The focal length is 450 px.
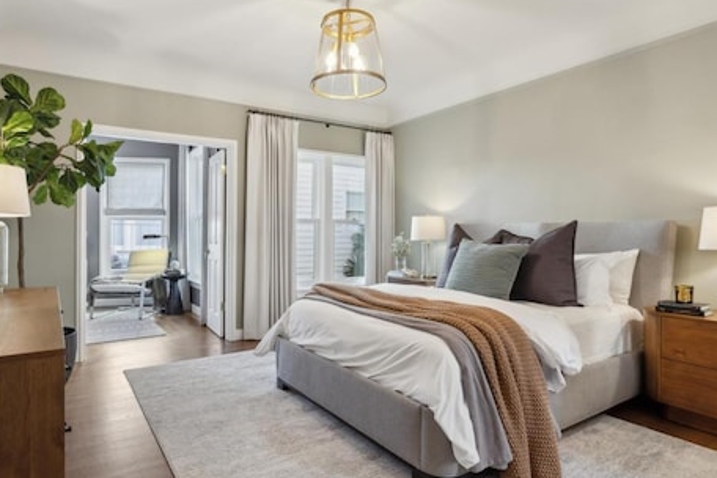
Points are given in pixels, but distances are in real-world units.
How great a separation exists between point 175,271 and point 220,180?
80.8 inches

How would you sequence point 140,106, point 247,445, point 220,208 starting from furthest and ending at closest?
point 220,208, point 140,106, point 247,445

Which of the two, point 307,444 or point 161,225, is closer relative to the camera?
point 307,444

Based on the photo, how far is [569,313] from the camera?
2.87 meters

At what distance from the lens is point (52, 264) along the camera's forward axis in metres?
3.80

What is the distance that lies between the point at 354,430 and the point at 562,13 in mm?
3269

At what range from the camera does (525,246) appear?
3.35 metres

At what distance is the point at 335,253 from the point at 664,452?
379cm

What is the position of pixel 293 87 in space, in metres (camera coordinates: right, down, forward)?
(-0.73, -1.68, 4.92)

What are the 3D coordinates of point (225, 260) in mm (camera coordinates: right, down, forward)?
(-1480, 234, 4862)

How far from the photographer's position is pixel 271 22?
3443 mm

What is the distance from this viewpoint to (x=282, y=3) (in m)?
3.15

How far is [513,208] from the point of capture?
4.34 metres

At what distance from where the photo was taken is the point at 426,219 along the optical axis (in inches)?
190

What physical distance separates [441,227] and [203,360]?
2.72 meters

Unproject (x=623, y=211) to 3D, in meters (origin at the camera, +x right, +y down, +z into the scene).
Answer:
(2.03, -0.21, 3.60)

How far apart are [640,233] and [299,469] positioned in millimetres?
2838

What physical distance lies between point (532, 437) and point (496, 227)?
8.24 ft

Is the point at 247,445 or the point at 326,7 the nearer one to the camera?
the point at 247,445

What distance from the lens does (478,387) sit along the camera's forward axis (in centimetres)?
204

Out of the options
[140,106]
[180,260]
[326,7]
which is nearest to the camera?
[326,7]

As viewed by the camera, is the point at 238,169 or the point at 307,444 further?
the point at 238,169

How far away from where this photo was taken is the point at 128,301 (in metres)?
6.77
